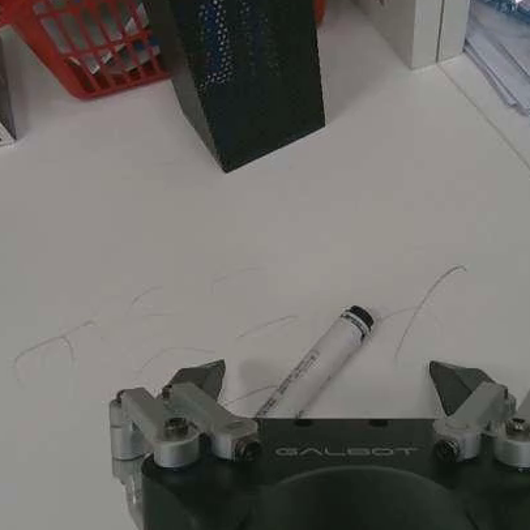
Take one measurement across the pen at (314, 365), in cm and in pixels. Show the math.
Physical size ~ 1.5 cm
Endpoints: (304, 357), (331, 379)
Size in the image = sqrt((331 - 304)**2 + (379 - 357)**2) = 35 px
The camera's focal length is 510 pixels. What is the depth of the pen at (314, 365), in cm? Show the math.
Distance = focal length * physical size / size in the image = 510 * 1.5 / 35 = 21.9 cm
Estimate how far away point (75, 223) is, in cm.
29.3
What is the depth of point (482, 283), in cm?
24.1
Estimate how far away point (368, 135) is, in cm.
30.7
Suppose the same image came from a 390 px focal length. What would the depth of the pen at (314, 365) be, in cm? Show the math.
Distance = focal length * physical size / size in the image = 390 * 1.5 / 35 = 16.7 cm
